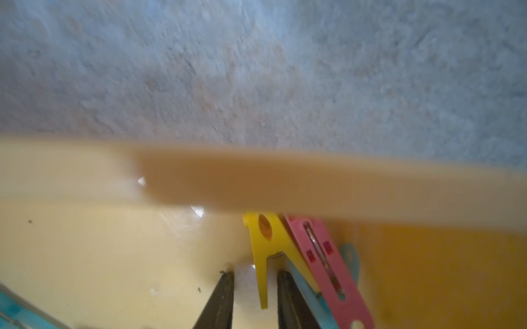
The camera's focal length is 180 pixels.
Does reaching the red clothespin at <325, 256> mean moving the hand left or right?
Right
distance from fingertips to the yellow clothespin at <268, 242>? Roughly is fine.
1 inch
